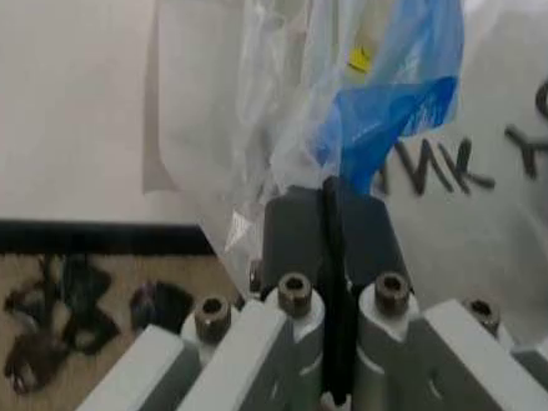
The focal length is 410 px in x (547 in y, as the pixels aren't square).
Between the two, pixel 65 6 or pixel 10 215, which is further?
pixel 10 215

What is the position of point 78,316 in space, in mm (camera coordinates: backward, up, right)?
(-555, -112, -264)

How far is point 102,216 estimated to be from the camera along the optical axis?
1.918 ft

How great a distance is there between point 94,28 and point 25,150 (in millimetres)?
157

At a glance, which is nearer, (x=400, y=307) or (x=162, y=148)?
(x=400, y=307)

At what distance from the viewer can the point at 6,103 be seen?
0.459m

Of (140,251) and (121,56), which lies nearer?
(121,56)

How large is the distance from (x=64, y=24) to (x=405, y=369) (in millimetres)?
456

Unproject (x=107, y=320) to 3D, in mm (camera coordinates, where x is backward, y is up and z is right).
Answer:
(-566, -118, -227)

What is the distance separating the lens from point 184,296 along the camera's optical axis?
0.617 m

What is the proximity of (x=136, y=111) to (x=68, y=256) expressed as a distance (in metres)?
0.213

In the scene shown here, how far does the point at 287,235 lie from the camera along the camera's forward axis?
0.345ft

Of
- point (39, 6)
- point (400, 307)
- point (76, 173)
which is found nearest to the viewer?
point (400, 307)

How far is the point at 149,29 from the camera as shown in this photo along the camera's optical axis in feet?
1.474

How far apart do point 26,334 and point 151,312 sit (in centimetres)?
15.4

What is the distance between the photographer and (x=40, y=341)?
526mm

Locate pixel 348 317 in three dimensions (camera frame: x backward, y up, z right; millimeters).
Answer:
(-92, -19, 17)

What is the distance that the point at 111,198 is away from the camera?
0.570 meters

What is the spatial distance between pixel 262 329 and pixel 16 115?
502 millimetres

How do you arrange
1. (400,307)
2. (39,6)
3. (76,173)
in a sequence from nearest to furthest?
1. (400,307)
2. (39,6)
3. (76,173)

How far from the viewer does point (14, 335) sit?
1.708ft

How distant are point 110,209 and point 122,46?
0.648 feet

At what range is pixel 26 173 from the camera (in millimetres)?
516
